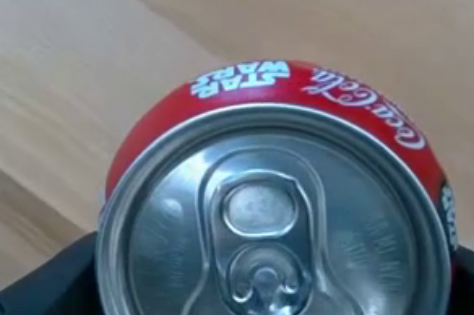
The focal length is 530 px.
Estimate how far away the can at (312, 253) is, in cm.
8.3
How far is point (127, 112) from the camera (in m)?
0.207
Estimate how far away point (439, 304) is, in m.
0.082
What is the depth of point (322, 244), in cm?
8.2
